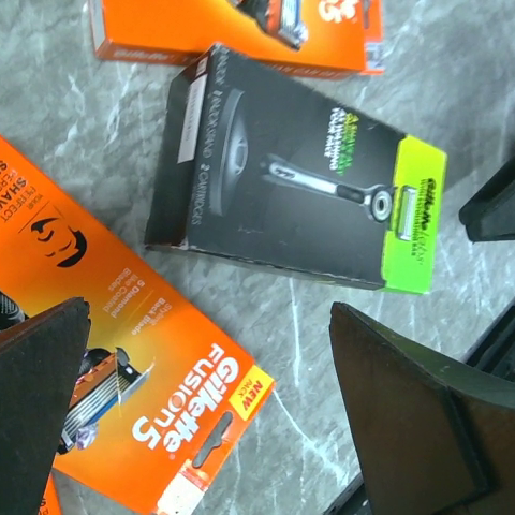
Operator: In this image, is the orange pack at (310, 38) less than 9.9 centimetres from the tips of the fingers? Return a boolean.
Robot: False
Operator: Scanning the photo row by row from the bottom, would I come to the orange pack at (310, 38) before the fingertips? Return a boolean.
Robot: False
